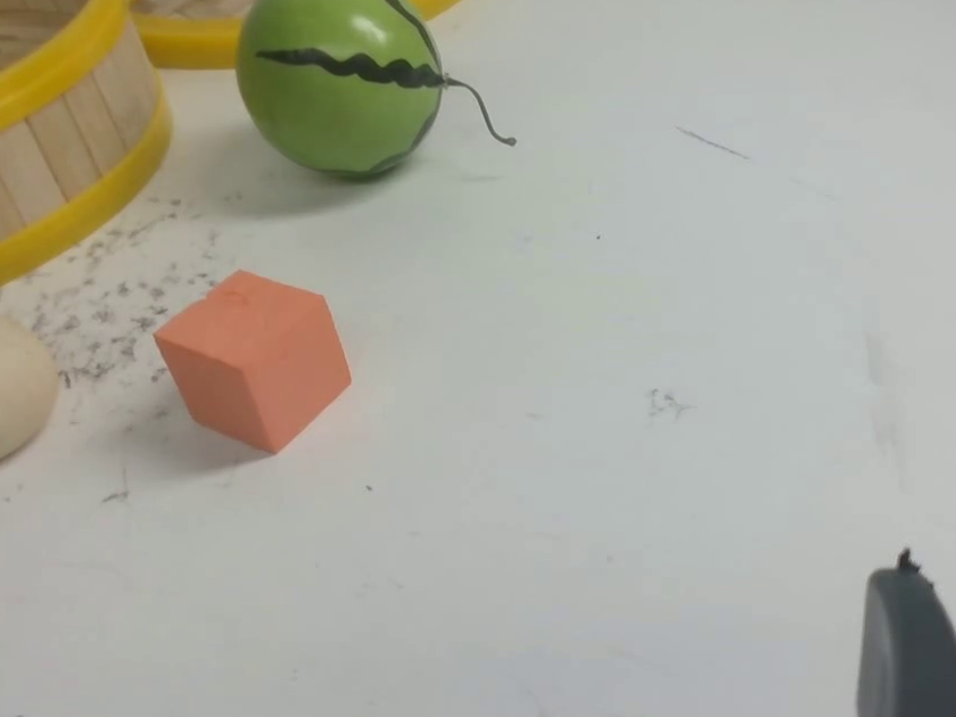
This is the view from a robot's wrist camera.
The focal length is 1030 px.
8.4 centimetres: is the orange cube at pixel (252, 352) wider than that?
Nope.
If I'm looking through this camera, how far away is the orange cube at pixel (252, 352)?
29.2 centimetres.
